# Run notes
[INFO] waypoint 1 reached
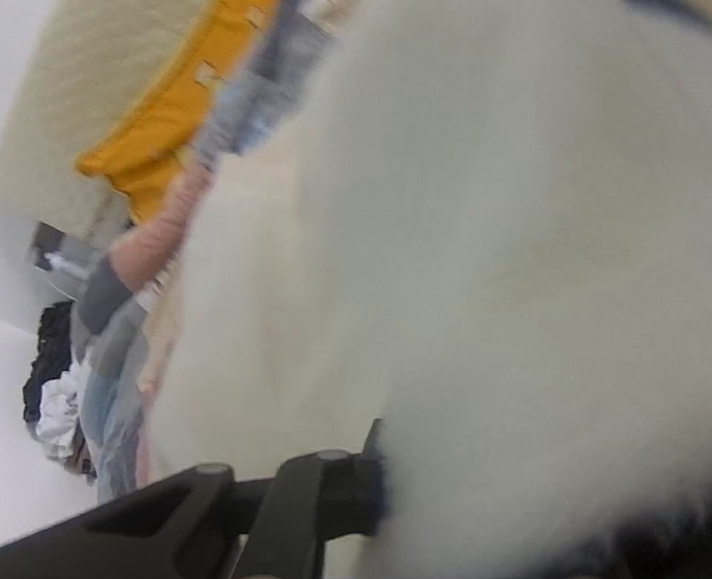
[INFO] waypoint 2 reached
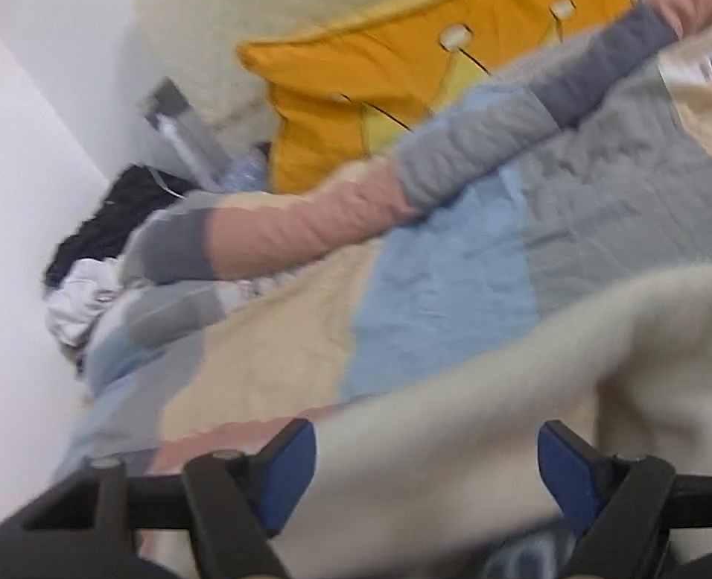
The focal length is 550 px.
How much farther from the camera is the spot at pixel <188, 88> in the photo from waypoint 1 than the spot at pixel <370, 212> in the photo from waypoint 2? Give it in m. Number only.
0.488
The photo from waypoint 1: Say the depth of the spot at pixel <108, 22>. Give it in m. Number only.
1.121
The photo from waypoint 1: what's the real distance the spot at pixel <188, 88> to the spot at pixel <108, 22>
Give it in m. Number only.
0.319
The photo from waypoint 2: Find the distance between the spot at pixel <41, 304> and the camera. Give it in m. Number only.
1.231
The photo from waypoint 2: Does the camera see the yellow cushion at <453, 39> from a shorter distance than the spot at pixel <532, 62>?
No
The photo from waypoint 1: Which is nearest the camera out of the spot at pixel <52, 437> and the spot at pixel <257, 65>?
spot at pixel <257, 65>
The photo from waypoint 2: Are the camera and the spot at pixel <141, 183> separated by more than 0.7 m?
Yes
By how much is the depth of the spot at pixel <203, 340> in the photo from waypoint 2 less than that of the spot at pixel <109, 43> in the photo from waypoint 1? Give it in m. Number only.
0.472
